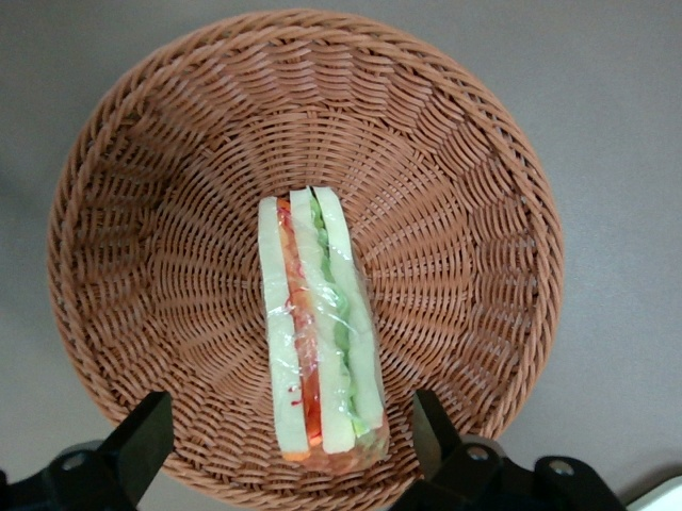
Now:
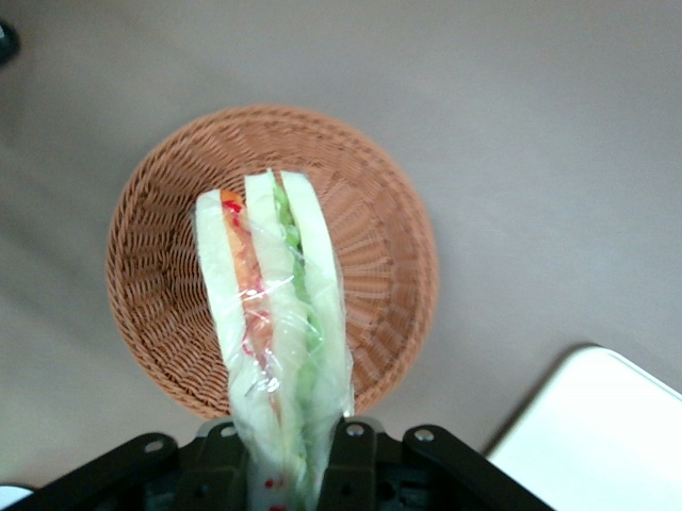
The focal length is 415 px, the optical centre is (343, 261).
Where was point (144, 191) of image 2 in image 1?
[135, 110]
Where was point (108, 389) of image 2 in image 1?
[29, 376]
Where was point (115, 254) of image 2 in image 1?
[69, 200]
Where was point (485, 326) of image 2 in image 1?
[570, 413]
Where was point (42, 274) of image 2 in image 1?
out of view
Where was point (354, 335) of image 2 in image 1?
[393, 389]
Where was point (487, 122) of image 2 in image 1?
[669, 136]
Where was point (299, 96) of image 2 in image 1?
[405, 25]
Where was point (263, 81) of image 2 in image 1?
out of view
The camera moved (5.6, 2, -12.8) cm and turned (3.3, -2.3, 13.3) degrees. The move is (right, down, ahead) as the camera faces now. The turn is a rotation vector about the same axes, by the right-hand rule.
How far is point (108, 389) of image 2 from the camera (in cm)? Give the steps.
Same point in image 1: (29, 376)
Lens distortion: small
Corrected for the turn = (29, 376) rotated by (-3.3, 2.3, -13.3) degrees = (85, 466)
Parallax in y = 466 − 389 = 77 px
Pixels from centre = 466 − 261 = 205 px
Depth = (focal length × move down − pixels from centre × move ahead) ÷ parallax = (415 × 2 − 205 × (-12.8)) ÷ 77 = (830 − (-2624)) ÷ 77 = 3454 ÷ 77 = 44.9 cm
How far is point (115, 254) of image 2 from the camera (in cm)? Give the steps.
Same point in image 1: (69, 200)
Lens distortion: small
Corrected for the turn = (69, 200) rotated by (-3.3, 2.3, -13.3) degrees = (89, 286)
Parallax in y = 286 − 254 = 32 px
Pixels from centre = 286 − 261 = 25 px
Depth = (focal length × move down − pixels from centre × move ahead) ÷ parallax = (415 × 2 − 25 × (-12.8)) ÷ 32 = (830 − (-320)) ÷ 32 = 1150 ÷ 32 = 35.9 cm
